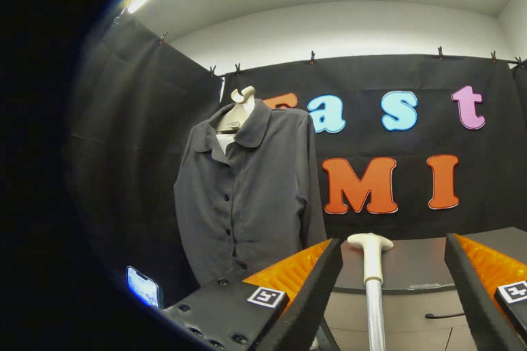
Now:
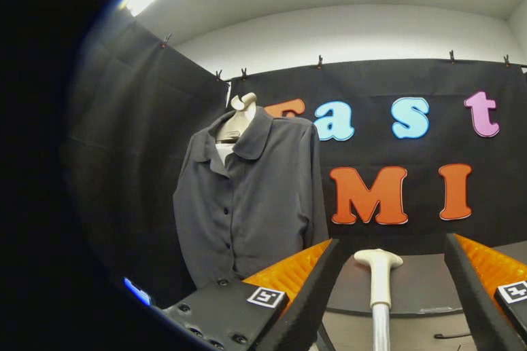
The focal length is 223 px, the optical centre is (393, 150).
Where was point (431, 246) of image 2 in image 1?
[420, 233]
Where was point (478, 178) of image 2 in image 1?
[465, 169]
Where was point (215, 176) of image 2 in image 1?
[217, 165]
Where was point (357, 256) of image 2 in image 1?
[350, 240]
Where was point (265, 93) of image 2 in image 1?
[259, 87]
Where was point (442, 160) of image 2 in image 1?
[430, 151]
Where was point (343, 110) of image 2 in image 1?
[334, 103]
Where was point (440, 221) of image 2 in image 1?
[429, 210]
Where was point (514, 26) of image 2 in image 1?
[503, 23]
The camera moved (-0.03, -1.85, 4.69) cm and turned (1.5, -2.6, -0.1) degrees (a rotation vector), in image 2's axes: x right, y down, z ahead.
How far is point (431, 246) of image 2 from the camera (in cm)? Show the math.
In image 1: (420, 233)
Lens distortion: too large to triangulate
Depth: about 104.8 cm
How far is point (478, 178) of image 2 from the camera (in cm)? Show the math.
In image 1: (465, 169)
Lens distortion: too large to triangulate
Depth: about 110.3 cm
